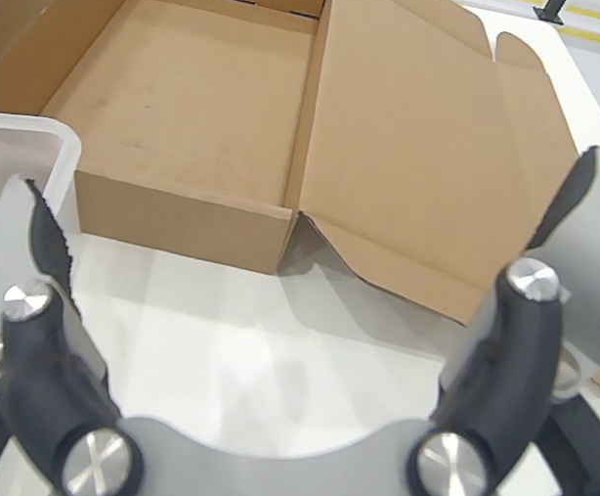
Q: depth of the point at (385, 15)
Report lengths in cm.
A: 41.7 cm
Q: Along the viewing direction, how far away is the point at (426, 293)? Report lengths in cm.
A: 25.3 cm
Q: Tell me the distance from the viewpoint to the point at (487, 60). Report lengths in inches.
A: 18.7 in
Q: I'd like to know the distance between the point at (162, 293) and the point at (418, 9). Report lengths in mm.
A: 379 mm
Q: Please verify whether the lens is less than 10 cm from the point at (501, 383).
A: Yes
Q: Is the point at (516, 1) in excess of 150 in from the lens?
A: No
